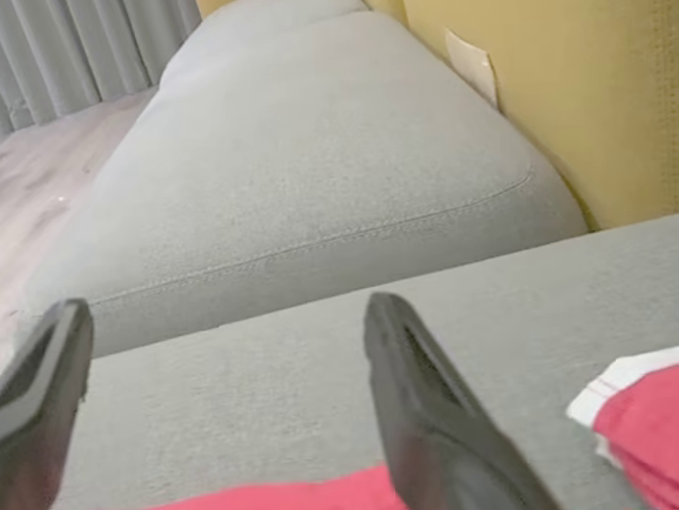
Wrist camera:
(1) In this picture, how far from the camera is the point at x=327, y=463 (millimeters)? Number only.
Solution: 293
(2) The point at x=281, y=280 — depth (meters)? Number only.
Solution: 0.610
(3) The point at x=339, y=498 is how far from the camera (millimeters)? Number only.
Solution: 265
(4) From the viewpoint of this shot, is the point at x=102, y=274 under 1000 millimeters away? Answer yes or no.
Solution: Yes
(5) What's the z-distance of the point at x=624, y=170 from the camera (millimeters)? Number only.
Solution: 589
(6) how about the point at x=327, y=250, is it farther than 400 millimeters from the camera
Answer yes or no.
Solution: Yes
